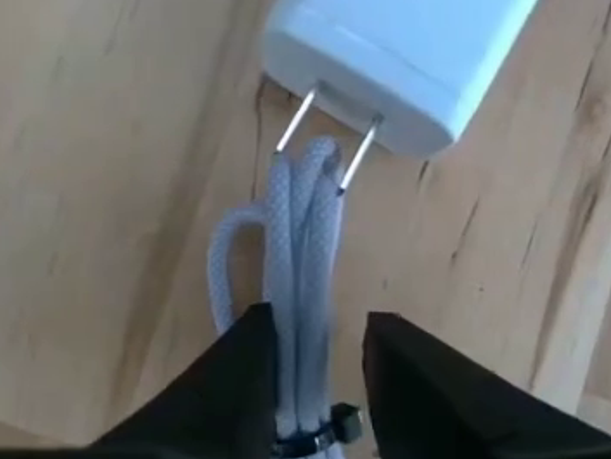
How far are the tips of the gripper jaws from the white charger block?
5.7 cm
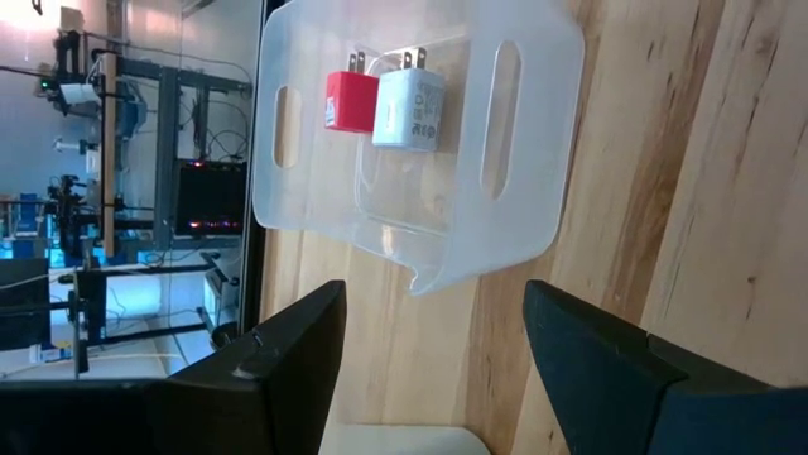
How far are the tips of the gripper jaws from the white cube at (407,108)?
15.2 cm
